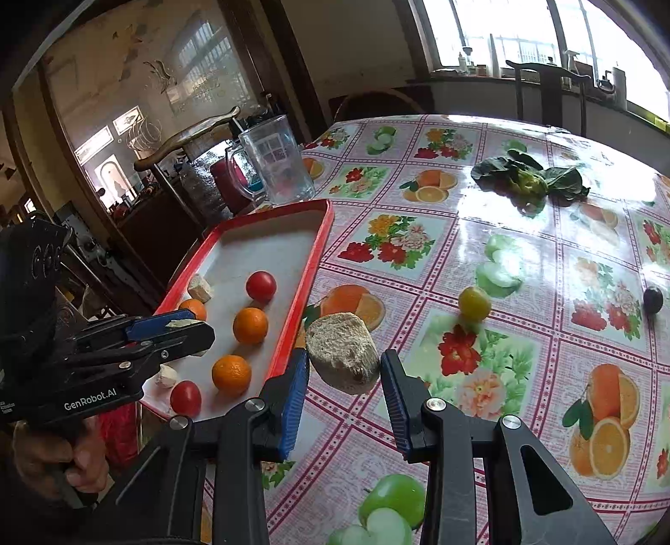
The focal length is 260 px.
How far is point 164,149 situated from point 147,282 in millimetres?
755

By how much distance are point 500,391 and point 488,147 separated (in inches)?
15.07

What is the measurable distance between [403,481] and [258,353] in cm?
16.3

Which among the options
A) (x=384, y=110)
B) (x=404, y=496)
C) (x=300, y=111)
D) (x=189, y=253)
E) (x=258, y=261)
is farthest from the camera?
(x=300, y=111)

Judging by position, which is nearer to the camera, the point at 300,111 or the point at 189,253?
the point at 189,253

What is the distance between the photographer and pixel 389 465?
12.9 centimetres

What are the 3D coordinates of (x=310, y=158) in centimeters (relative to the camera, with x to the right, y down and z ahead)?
(-5.0, -22.8, 48.6)

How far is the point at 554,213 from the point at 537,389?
0.752 ft

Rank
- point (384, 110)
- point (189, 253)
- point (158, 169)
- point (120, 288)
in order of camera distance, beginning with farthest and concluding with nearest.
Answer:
point (384, 110) → point (120, 288) → point (158, 169) → point (189, 253)

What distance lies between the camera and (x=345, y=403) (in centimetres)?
17.0

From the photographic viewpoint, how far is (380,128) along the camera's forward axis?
46.8 cm

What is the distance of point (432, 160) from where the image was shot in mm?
378

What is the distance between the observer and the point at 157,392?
0.220 metres

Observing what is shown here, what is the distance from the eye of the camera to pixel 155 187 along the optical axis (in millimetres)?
1022

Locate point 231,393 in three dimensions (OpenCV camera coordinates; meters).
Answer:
(-0.086, 0.098, 0.186)

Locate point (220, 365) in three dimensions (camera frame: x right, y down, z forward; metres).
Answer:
(-0.096, 0.075, 0.190)

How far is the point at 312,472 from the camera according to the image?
0.138 m

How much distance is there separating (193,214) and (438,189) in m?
0.732

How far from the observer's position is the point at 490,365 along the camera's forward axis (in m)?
0.154

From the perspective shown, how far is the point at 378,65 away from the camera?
128.5 centimetres

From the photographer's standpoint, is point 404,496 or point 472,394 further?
point 472,394

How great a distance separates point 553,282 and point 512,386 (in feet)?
0.377

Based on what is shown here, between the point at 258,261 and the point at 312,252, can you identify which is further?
the point at 258,261
